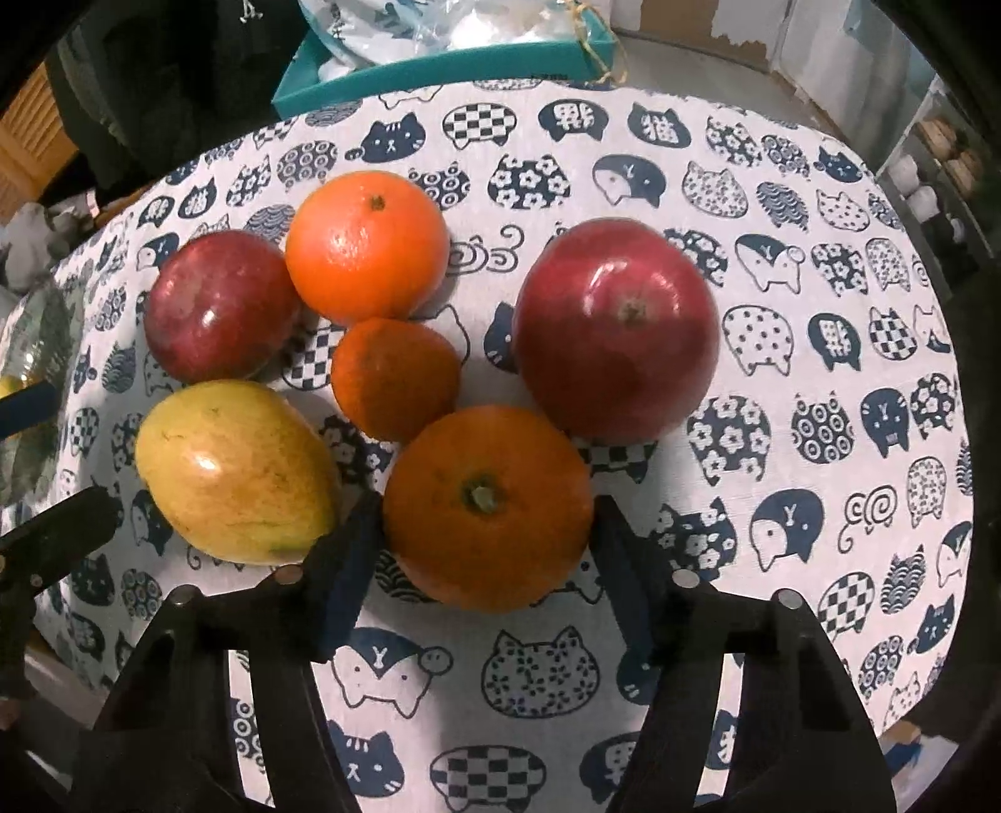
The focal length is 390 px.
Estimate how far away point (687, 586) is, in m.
0.07
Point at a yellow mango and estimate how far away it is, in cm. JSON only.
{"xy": [235, 469], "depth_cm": 9.1}
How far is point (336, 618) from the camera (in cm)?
7.0
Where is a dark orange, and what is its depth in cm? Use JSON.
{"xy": [488, 507], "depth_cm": 8.9}
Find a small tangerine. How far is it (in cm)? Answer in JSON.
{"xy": [395, 379], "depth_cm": 11.9}
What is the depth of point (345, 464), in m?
0.15
